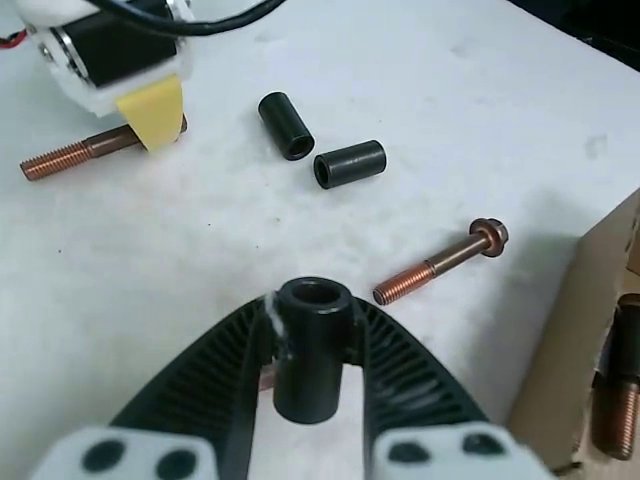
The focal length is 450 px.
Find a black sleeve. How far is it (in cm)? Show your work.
Position in the image: (311, 354)
Opposite edges: (308, 277), (322, 421)
Size in pixels = sqrt((322 - 308)^2 + (421 - 277)^2) = 145 px
True size: about 4.1 cm
Distance from the camera = focal length * true size / size in pixels = 450 * 4.1 / 145 = 12.7 cm
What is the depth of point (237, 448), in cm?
8.7
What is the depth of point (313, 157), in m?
0.239
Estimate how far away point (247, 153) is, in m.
0.231
